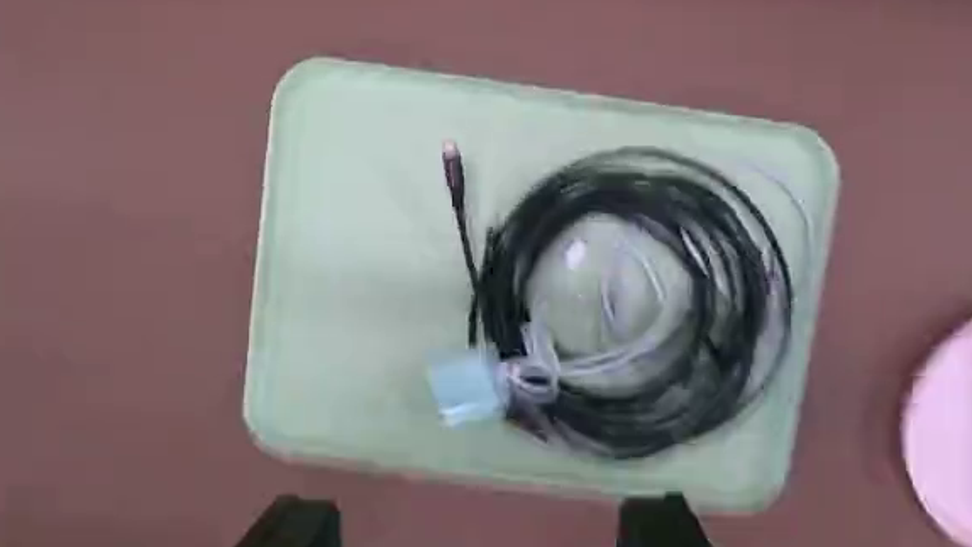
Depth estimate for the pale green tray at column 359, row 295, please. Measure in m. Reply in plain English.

The pale green tray at column 359, row 295 sits 0.447 m from the camera.

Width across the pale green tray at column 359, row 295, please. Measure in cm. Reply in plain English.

The pale green tray at column 359, row 295 has a width of 27.2 cm.

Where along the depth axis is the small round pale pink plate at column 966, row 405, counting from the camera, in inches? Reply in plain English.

The z-distance from the camera to the small round pale pink plate at column 966, row 405 is 18.0 in.

